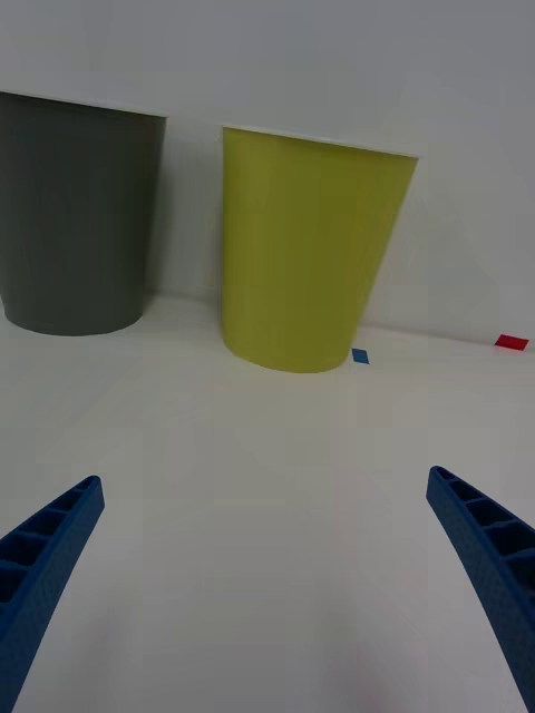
- Compute the depth of the light green bin at (302,250) in camera coordinates.
Options: 213mm | 404mm
- 404mm
- what depth is the spot at (252,56) at
Options: 486mm | 272mm
- 486mm
- Please give distance of the light green bin at (302,250) from the spot at (252,56).
Options: 150mm | 258mm
- 258mm
- If I'm looking through this camera, how far away is the gray bin at (78,211)?
Options: 235mm | 134mm | 723mm | 413mm
- 413mm
- How far does the spot at (436,615) lie from the point of view of this shot?
Options: 247mm | 128mm
- 247mm
